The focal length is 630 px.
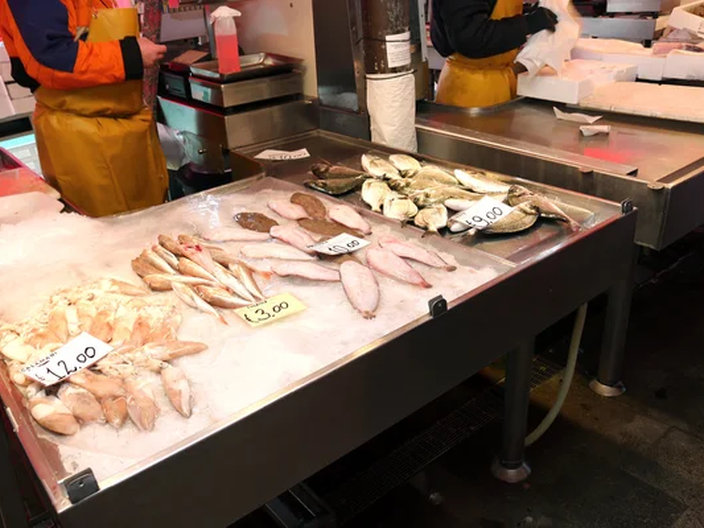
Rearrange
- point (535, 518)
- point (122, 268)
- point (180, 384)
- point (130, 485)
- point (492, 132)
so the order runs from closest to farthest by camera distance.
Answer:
1. point (130, 485)
2. point (180, 384)
3. point (122, 268)
4. point (535, 518)
5. point (492, 132)

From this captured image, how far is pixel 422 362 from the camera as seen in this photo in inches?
53.5

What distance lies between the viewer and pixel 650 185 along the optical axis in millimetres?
1928

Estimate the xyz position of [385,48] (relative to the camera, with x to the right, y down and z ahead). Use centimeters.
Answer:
(13, -83, 242)

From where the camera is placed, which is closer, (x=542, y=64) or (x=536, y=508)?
(x=536, y=508)

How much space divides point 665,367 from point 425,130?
140 cm

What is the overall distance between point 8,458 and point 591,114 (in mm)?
2526

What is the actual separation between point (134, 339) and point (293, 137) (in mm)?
1691

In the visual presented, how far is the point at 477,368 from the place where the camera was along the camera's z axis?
1537 mm

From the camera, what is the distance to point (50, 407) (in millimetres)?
1062

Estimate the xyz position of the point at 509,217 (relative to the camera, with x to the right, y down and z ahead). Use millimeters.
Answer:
(420, -125, 1689)

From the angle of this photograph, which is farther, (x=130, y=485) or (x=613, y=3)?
(x=613, y=3)

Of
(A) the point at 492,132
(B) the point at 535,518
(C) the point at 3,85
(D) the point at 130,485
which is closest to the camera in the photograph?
(D) the point at 130,485

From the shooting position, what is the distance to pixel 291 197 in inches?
77.0

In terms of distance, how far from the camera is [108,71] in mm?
2243

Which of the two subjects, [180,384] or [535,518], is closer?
[180,384]

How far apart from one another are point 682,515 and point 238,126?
214cm

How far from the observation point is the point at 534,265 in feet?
5.00

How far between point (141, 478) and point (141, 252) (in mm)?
783

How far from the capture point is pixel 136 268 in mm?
1526

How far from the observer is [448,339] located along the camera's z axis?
1392mm

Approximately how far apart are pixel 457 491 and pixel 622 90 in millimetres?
1928

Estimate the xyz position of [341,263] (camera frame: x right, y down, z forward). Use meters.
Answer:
(-0.03, 0.00, 1.55)
